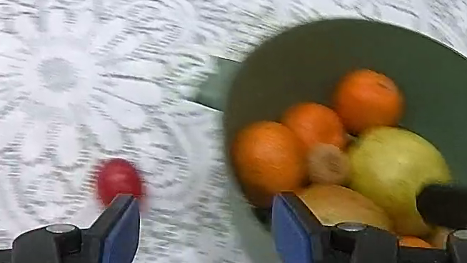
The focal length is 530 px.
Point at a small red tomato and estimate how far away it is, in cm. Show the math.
Location: (116, 176)
Edges: (95, 184), (141, 176)
Apparent span = √((141 - 95)² + (184 - 176)²) = 47 px
Actual span ≈ 2.7 cm
Distance from the camera = focal length · actual span / apparent span = 530 · 2.7 / 47 = 30.4 cm
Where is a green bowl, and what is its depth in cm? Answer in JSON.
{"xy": [453, 106], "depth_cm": 33.3}
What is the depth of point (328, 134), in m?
0.320
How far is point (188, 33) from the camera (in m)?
0.427
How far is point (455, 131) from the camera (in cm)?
33.3
